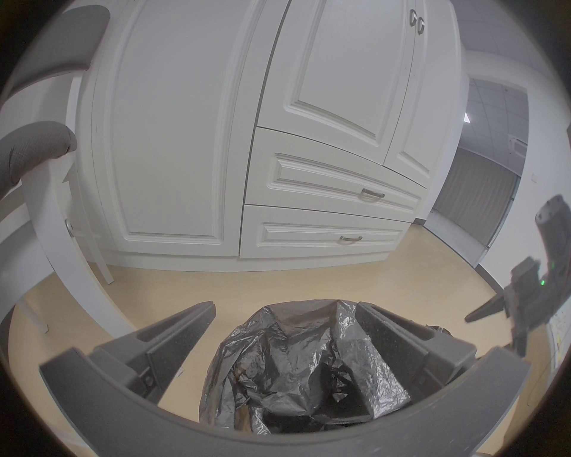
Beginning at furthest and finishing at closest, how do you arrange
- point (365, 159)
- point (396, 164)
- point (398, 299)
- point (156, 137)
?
point (398, 299) > point (396, 164) > point (365, 159) > point (156, 137)

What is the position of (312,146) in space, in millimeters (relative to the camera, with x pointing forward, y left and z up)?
(335, -64, 195)

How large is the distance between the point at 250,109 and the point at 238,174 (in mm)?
141

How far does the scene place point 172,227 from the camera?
350 mm

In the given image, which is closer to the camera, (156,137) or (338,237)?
(156,137)

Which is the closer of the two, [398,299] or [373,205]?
[373,205]

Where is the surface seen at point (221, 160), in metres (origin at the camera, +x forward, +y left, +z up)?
(0.302, 0.137, 0.147)

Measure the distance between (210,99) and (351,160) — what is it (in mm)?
366

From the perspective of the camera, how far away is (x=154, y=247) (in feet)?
1.179

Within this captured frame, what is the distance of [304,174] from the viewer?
0.370m

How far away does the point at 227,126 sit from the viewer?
26.6 cm

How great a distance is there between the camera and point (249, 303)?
1.407ft

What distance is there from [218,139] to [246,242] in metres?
0.277

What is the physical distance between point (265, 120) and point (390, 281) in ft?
2.680

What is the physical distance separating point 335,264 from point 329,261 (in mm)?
44

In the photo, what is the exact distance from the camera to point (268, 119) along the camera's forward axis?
0.919 feet

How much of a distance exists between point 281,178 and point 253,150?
94 mm

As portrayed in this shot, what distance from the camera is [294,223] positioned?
1.473ft

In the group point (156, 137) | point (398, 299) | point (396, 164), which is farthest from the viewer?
point (398, 299)

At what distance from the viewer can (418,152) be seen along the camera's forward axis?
0.426m

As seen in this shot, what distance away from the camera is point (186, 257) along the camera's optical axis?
16.45 inches

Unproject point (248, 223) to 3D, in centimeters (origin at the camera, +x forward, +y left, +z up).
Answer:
(40.8, 9.9, 1.4)

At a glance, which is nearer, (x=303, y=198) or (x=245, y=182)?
(x=245, y=182)
